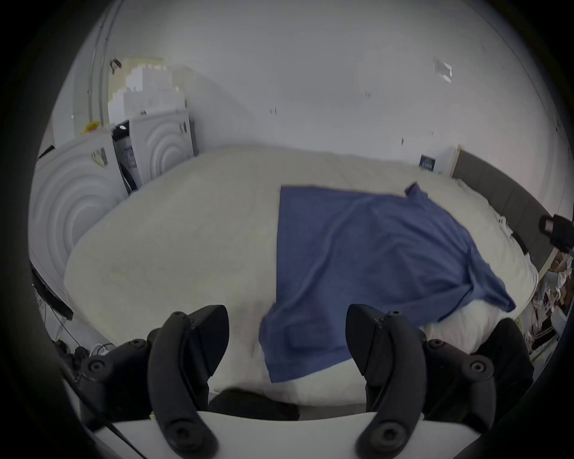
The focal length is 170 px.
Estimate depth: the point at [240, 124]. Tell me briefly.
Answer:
About 41.4 inches from the camera.
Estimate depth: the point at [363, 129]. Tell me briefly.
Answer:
About 39.3 inches from the camera.
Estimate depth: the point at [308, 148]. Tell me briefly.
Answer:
About 44.5 inches from the camera.
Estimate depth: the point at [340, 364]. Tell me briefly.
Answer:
About 6.6 inches from the camera.
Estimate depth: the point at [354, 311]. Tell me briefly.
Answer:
About 3.9 inches from the camera.
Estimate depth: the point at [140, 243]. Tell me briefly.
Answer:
About 11.8 inches from the camera.
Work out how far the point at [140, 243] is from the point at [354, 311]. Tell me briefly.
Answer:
Somewhere around 17.3 inches.
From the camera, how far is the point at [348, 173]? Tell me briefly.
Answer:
About 26.4 inches.
